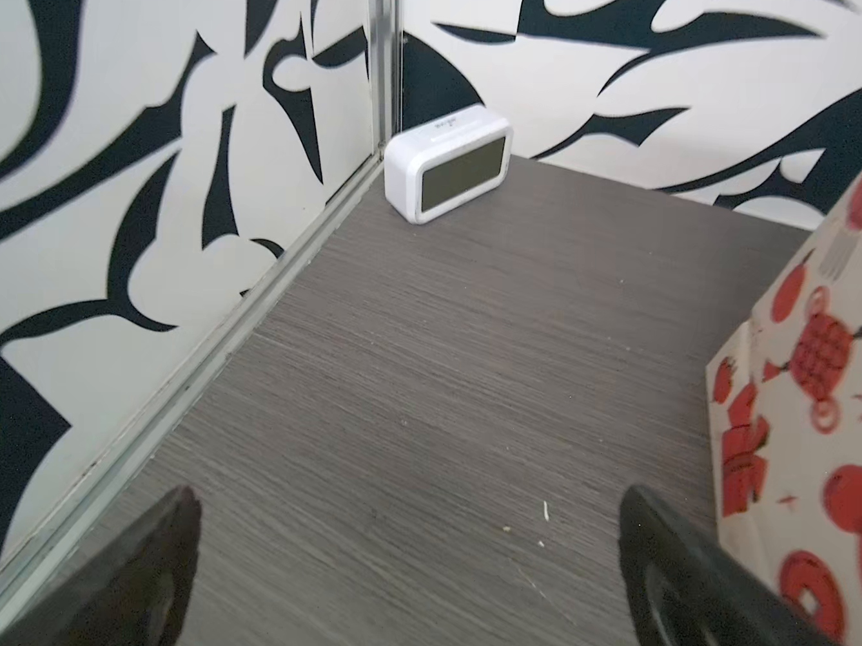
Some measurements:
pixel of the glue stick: no glue stick in this image
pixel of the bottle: can't see any bottle
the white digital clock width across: 9 cm
